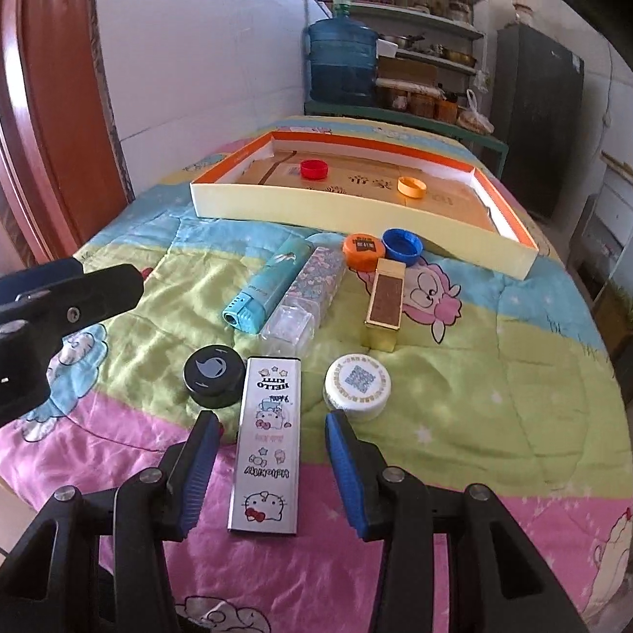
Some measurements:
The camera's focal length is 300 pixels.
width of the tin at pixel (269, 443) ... 2.4cm
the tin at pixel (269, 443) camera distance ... 11.2cm
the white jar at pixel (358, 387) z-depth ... 12.4cm
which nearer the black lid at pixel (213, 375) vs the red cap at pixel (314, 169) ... the black lid
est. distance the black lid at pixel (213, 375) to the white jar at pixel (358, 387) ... 6.4cm
